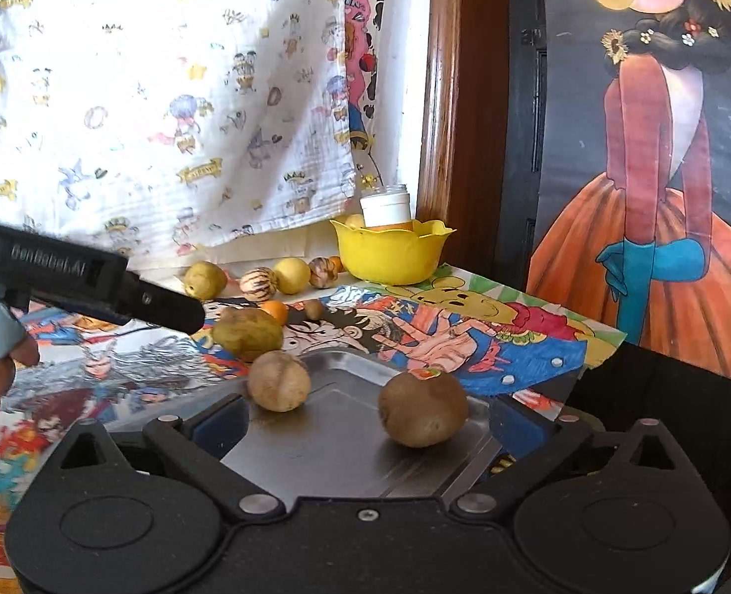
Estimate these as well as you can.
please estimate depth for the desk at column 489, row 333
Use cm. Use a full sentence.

In this image, the depth of the desk at column 489, row 333 is roughly 38.4 centimeters.

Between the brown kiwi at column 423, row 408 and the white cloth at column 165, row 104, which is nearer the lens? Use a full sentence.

Checking the white cloth at column 165, row 104 against the brown kiwi at column 423, row 408, the one with less depth is the brown kiwi.

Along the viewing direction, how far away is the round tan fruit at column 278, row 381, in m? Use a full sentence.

The depth of the round tan fruit at column 278, row 381 is 0.266 meters.

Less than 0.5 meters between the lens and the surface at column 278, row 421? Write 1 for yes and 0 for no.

1

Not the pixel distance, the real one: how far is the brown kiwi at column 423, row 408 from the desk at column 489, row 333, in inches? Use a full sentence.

Going straight from the brown kiwi at column 423, row 408 to the desk at column 489, row 333 covers 7.3 inches.

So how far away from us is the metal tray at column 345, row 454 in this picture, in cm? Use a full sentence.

The distance from the camera to the metal tray at column 345, row 454 is 23.7 centimeters.

